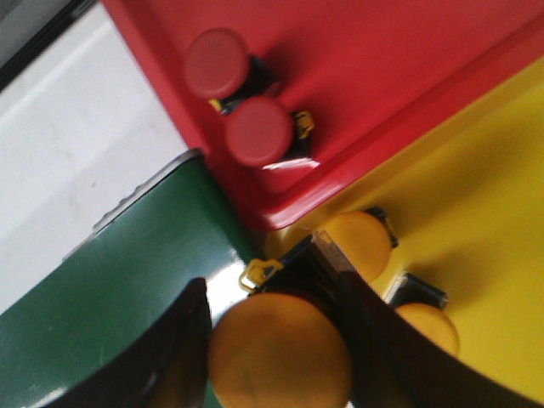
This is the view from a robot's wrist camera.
Grasp planning: width of the red button at <218, 57>?
Answer:
It measures about 1.4 inches.
In this picture, how far from the camera is the red tray at <380, 71>?
Answer:
10.9 inches or so.
How much distance separates the camera from the yellow tray at <460, 195>?
Answer:
Looks like 10.5 inches.
Please report the distance between the lens and the red button at <218, 57>.
Answer:
The camera is 8.9 inches from the red button at <218, 57>.
